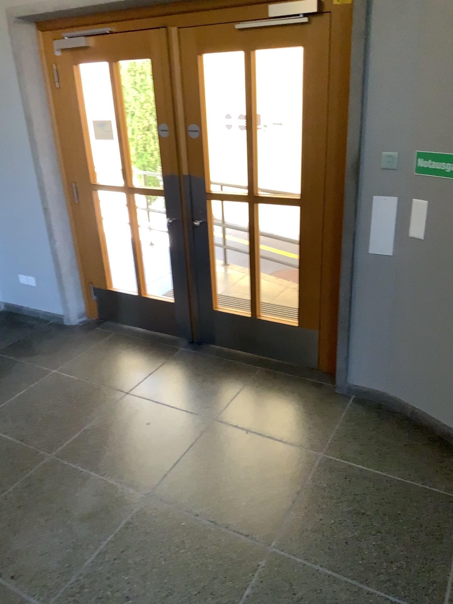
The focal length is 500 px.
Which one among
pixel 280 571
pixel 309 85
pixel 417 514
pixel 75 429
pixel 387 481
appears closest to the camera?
pixel 280 571

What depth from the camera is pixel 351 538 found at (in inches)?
89.3

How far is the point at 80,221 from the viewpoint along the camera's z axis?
4.22 m

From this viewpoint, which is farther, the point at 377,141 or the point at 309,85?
the point at 309,85

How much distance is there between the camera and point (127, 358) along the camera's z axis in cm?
387

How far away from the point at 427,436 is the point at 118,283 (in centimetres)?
269

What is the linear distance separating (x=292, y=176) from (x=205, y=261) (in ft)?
3.11

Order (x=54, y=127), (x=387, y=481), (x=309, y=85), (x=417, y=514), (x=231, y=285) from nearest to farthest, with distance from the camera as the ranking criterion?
1. (x=417, y=514)
2. (x=387, y=481)
3. (x=309, y=85)
4. (x=54, y=127)
5. (x=231, y=285)

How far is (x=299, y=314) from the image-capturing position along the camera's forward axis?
11.5ft

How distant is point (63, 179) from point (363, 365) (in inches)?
107

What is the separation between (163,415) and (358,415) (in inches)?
47.9

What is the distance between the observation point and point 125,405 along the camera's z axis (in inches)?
130

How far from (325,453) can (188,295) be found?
1.67 meters

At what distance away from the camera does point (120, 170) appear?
3816mm

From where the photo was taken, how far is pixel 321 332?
135 inches

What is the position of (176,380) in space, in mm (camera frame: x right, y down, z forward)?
(-343, 598, 3557)

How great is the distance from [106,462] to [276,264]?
169cm

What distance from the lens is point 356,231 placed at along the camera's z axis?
2.96 m

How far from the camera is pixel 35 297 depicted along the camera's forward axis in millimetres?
4629

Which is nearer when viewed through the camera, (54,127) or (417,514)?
(417,514)

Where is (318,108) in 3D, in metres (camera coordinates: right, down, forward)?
(0.54, -1.08, 2.91)

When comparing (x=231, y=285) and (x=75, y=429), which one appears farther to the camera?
(x=231, y=285)

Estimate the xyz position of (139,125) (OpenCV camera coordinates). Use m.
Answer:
(-0.61, -1.21, 3.57)
